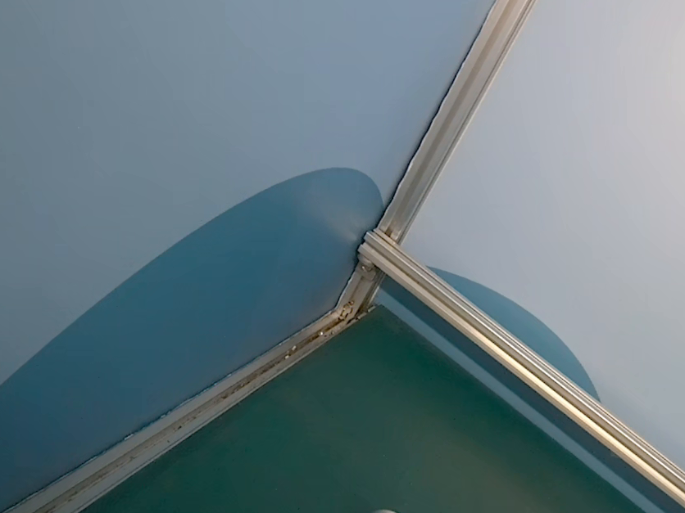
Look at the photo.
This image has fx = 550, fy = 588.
How far is it from the spot at pixel (421, 366) over to the spot at pixel (643, 253) in centimeters?
30.2

Measure the spot at pixel (567, 193) to the spot at pixel (39, 5), straight line. Give it in centimeters.
52.6

I'd like to know the distance between the spot at pixel (104, 227) and the spot at pixel (565, 276). Give it in centimeters.
49.9

How far away from the viewer does the spot at pixel (643, 253) sit in centimeters?
59.0

Give me the range from the camera to the spot at pixel (104, 227). Give it in centimeters.
35.2

Estimate depth: the spot at pixel (421, 366). Give it in centimeters.
68.8

